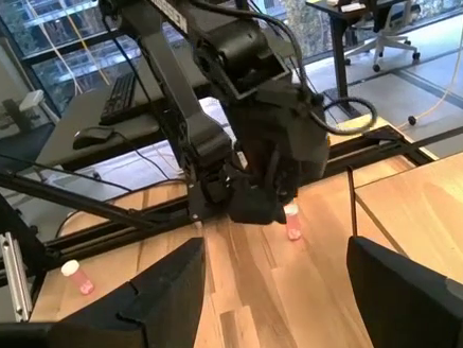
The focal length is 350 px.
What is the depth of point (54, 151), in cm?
92.9
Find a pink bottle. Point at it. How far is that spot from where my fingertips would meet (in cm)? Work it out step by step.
Where the fingertips would meet: pixel (282, 249), depth ≈ 10.9 cm
Pink bottle: pixel (71, 271), depth ≈ 53.8 cm
Forward = object depth − fingertip depth = 53.8 − 10.9 = 42.9 cm
Right of the fingertips ≈ -29.1 cm
Down from the fingertips ≈ 10.7 cm
Total distance = √(forward² + right² + down²) = √(42.9² + (-29.1)² + 10.7²) = 52.9 cm
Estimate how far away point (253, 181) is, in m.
0.437
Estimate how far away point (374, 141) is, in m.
0.695
